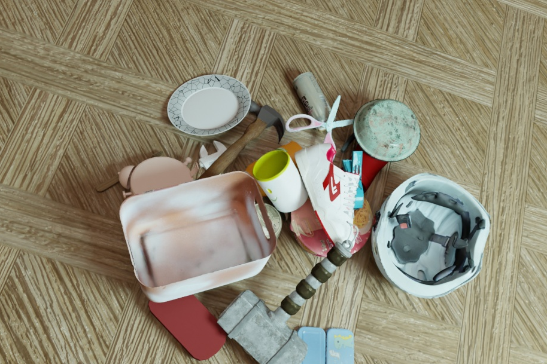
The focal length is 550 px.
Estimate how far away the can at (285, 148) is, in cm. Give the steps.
Opposite edges: (247, 172), (300, 144)
Real size parallel to the image plane ≈ 13.2 cm
Size in the image = sqrt((300 - 247)^2 + (172 - 144)^2) = 60 px
Depth = focal length * real size / size in the image = 550 * 13.2 / 60 = 121.0 cm
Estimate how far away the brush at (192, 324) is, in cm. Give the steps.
Opposite edges: (150, 301), (205, 359)
Real size parallel to the image plane ≈ 16.0 cm
Size in the image = sqrt((205 - 150)^2 + (359 - 301)^2) = 80 px
Depth = focal length * real size / size in the image = 550 * 16.0 / 80 = 110.0 cm
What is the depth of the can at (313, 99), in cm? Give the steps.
Opposite edges: (300, 74), (324, 121)
Real size parallel to the image plane ≈ 12.6 cm
Size in the image = sqrt((324 - 300)^2 + (121 - 74)^2) = 53 px
Depth = focal length * real size / size in the image = 550 * 12.6 / 53 = 130.8 cm
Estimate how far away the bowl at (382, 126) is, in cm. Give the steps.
Opposite edges: (353, 130), (420, 130)
Real size parallel to the image plane ≈ 14.9 cm
Size in the image = 420 - 353 = 67 px
Depth = focal length * real size / size in the image = 550 * 14.9 / 67 = 122.3 cm
